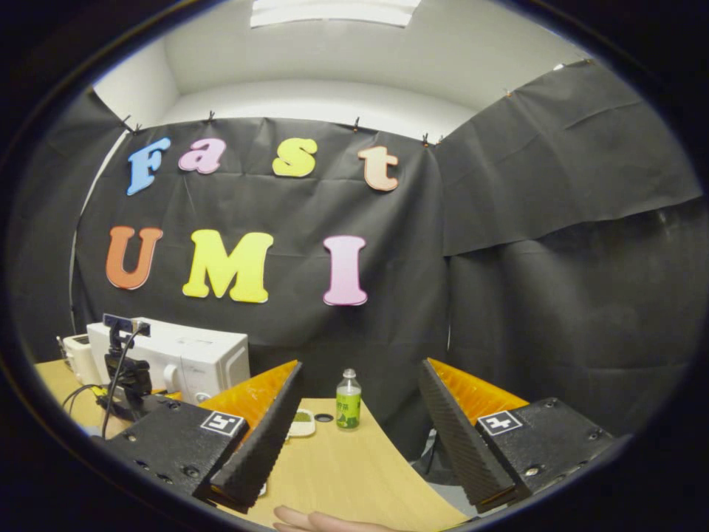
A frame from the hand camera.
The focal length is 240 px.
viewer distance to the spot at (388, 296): 0.985 m
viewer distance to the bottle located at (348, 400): 0.502 m
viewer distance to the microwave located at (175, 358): 0.354 m
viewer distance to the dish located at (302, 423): 0.503 m
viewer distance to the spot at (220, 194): 0.863 m
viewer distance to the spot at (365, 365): 0.907 m
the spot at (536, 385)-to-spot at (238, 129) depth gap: 0.424 m
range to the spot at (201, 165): 0.838 m
